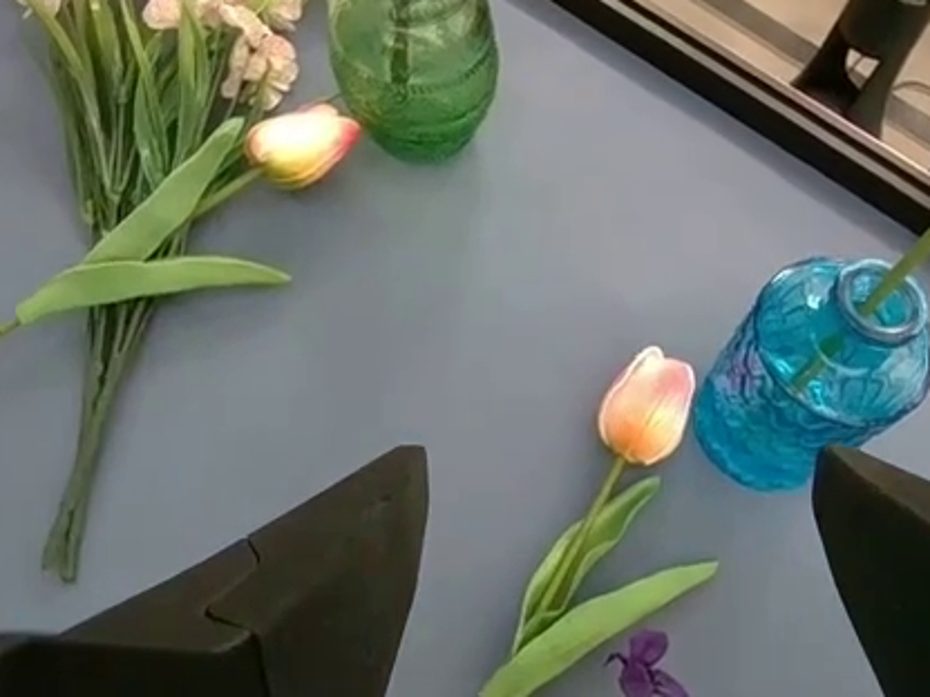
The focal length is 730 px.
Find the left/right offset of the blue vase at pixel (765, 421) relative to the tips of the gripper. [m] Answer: 0.058 m right
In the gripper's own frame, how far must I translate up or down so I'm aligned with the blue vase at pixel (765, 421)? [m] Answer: 0.054 m down
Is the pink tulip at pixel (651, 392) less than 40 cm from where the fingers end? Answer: yep
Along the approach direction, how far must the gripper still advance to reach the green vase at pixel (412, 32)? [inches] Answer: roughly 8.5 in
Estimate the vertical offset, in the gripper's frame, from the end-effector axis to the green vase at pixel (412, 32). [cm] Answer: 7.7 cm up
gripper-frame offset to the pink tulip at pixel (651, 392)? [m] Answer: 0.021 m right; 0.055 m down; 0.166 m forward
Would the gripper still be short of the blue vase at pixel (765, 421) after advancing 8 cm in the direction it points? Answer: yep
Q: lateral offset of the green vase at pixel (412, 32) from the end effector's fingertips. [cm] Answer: 7.3 cm left
